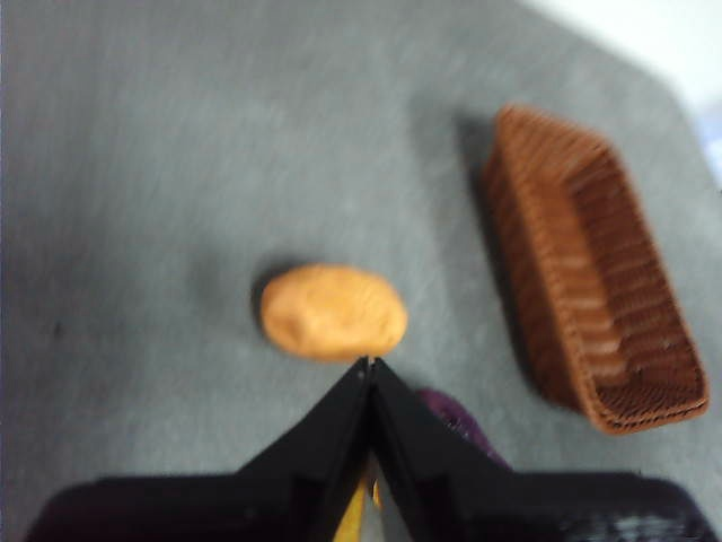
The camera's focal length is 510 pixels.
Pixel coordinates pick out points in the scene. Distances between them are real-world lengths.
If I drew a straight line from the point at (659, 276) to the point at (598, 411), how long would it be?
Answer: roughly 7.8 inches
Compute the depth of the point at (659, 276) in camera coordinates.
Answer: roughly 19.4 inches
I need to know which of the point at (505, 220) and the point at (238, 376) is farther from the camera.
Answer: the point at (505, 220)
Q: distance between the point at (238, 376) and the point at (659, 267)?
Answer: roughly 16.2 inches
